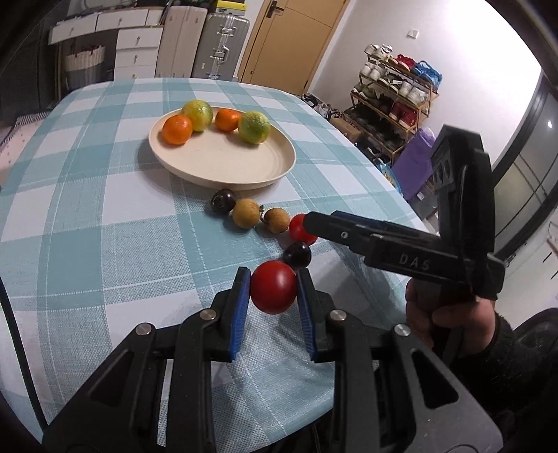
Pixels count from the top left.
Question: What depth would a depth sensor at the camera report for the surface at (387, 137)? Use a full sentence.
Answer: The distance between the camera and the surface at (387, 137) comes out to 1.846 meters.

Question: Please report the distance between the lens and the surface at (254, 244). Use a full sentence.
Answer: The distance from the camera to the surface at (254, 244) is 0.250 meters.

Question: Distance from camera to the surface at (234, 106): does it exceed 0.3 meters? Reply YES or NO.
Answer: YES

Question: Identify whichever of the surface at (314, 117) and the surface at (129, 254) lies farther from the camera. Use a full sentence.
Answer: In this photo, of the surface at (314, 117) and the surface at (129, 254), the more distant one is the surface at (314, 117).

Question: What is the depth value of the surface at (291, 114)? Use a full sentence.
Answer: The surface at (291, 114) appears at a camera distance of 0.594 meters.

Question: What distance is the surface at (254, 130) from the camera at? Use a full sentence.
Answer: Looking through the camera, the surface at (254, 130) is about 0.353 meters away.

